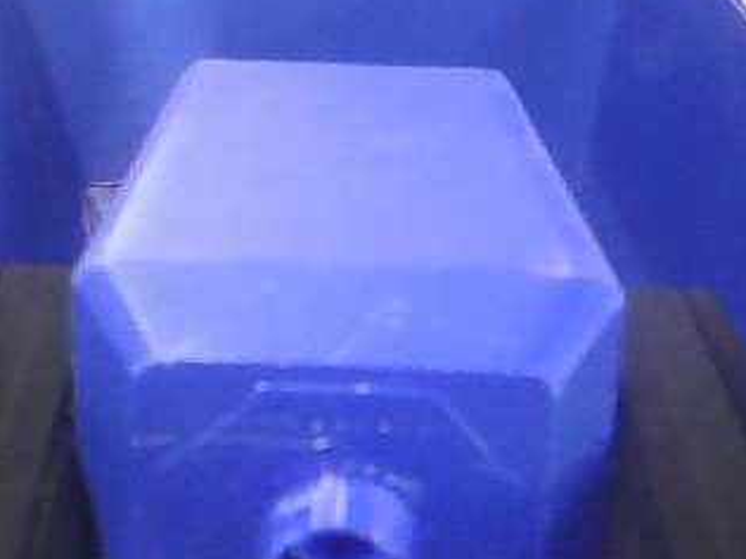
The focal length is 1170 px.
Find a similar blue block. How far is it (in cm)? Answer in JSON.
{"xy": [349, 351], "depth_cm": 7.8}
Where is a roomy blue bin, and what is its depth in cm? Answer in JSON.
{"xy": [728, 171], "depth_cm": 48.4}
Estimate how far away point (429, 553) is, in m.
0.083
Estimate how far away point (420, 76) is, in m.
0.119
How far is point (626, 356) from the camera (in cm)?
9.4
